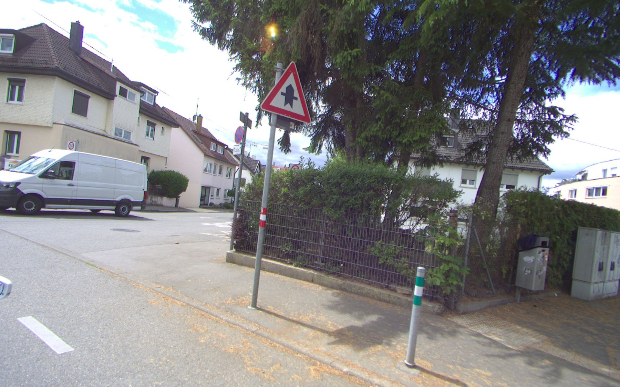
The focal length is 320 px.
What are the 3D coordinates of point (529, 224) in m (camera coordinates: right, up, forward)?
(3.82, -0.38, 5.58)

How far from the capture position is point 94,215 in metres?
13.8

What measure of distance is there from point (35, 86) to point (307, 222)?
20713 mm

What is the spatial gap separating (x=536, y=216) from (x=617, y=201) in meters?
44.0

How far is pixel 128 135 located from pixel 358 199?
2365 cm

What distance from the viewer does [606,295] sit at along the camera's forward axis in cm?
673

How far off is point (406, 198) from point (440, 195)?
647 millimetres

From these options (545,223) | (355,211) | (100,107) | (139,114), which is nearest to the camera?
(355,211)

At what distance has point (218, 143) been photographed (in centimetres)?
3974

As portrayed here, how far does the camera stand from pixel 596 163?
43639 mm

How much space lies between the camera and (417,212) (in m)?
5.03

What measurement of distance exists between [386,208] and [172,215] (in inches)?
730

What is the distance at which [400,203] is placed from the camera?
4.82m

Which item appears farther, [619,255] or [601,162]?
[601,162]

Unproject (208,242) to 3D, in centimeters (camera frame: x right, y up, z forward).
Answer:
(-313, -119, 973)

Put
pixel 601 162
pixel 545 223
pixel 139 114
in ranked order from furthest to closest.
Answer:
pixel 601 162
pixel 139 114
pixel 545 223

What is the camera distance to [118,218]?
14021 mm

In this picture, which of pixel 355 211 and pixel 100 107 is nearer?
pixel 355 211

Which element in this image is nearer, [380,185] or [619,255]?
[380,185]

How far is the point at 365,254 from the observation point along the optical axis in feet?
17.2

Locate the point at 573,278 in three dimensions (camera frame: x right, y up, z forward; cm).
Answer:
(572, -160, 697)

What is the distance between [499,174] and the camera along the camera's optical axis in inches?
236

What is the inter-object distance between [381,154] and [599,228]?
486 cm
